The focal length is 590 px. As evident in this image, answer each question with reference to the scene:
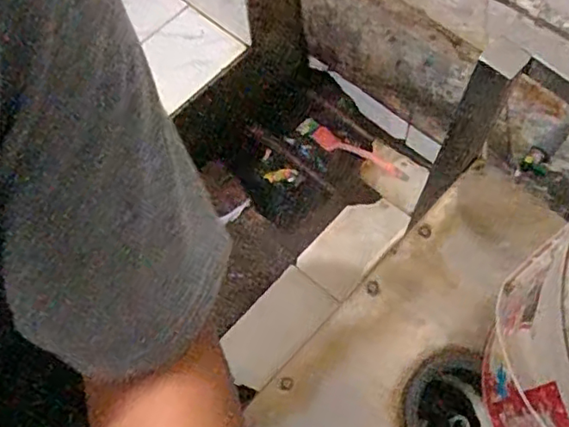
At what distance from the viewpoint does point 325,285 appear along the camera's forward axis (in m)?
1.40

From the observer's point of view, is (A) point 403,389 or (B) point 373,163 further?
(B) point 373,163

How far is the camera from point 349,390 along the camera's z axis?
0.65 m

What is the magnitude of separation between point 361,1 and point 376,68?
0.17 metres

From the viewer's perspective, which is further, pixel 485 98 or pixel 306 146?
pixel 306 146

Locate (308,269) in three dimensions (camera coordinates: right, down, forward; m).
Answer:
(0.060, 0.136, 1.426)

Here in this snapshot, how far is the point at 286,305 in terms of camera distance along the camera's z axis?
1.41m

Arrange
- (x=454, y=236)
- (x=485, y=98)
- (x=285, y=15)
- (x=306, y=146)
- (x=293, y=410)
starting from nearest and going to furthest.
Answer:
(x=293, y=410)
(x=454, y=236)
(x=485, y=98)
(x=285, y=15)
(x=306, y=146)

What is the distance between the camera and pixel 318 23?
1410 millimetres

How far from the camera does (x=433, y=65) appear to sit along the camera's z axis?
4.021 feet

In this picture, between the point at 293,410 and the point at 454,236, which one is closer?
the point at 293,410

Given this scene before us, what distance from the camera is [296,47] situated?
5.104ft

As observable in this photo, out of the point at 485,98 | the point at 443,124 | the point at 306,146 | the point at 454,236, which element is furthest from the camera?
the point at 306,146

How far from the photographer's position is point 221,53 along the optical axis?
142.2 cm

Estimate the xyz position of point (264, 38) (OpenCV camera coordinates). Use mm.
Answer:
(-52, -476, 1612)

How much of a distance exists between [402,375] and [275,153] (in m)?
1.17

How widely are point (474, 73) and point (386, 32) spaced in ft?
0.76

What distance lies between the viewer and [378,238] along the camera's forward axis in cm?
145.3

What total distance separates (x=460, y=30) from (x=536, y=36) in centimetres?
17.8

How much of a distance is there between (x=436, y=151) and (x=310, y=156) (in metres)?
0.42

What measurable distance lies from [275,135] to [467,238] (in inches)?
42.45

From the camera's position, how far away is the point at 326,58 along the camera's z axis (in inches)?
58.71

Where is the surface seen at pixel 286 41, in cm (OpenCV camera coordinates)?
(0.6, -45.5, 156.6)
